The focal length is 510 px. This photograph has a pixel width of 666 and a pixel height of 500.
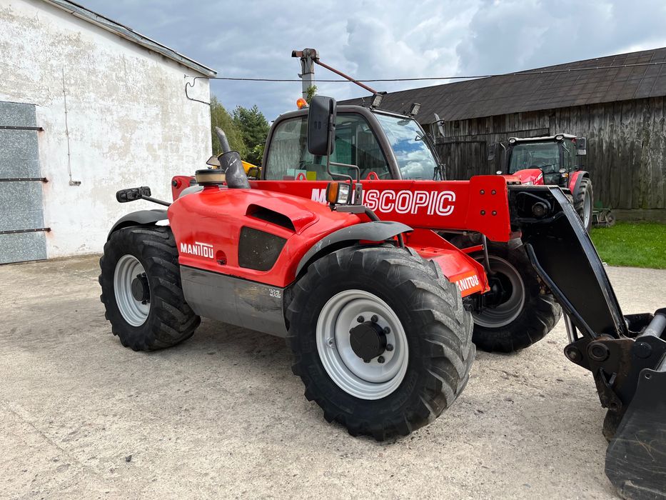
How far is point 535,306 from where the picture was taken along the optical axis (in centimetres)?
399

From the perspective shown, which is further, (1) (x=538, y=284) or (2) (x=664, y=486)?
(1) (x=538, y=284)

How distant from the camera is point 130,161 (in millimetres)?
10672

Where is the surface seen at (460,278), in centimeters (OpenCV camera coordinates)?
(81, 18, 325)

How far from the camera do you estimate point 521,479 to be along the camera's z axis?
2.45m

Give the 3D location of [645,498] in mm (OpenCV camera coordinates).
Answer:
(1351, 1072, 2215)

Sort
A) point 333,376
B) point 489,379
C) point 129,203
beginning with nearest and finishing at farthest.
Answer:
point 333,376
point 489,379
point 129,203

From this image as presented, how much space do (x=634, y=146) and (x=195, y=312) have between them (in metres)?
15.3

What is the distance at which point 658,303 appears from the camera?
6.00m

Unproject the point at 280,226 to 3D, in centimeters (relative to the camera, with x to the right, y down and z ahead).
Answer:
(-34, -16, 337)

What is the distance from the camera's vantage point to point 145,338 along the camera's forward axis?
4168 millimetres

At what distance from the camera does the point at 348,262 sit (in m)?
2.84

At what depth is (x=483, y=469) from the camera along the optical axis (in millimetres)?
2537

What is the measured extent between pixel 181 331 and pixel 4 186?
6868 mm

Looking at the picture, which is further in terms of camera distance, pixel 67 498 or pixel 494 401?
pixel 494 401

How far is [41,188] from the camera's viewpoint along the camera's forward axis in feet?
30.9

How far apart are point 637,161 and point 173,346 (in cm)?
1524

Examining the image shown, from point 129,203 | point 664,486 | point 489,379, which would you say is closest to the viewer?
point 664,486

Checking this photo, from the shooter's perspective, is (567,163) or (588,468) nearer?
(588,468)

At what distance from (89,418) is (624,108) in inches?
655

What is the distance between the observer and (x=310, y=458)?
2666 mm

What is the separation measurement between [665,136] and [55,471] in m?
16.8

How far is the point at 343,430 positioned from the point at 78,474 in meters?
1.39
